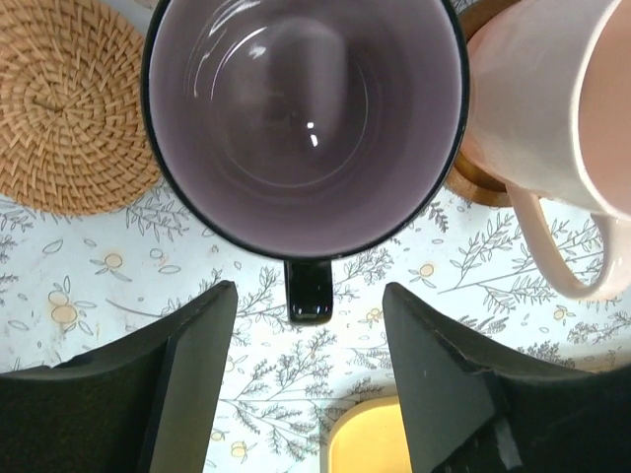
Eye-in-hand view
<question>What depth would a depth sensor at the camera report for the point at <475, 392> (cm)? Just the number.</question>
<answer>6.7</answer>
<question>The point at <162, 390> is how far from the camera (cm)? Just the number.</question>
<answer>8.1</answer>
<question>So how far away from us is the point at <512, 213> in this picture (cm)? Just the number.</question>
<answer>22.8</answer>
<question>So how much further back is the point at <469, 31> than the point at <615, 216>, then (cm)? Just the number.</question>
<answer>5.7</answer>
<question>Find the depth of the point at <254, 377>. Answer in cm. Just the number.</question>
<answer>23.8</answer>
